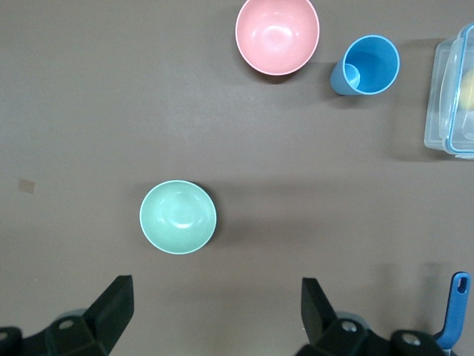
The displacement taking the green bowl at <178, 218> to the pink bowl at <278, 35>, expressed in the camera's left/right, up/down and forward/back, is 185 millimetres to the right, 325 millimetres up and 64 millimetres back.
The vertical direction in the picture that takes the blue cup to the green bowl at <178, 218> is down.
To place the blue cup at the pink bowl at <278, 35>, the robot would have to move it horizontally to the left in the image.
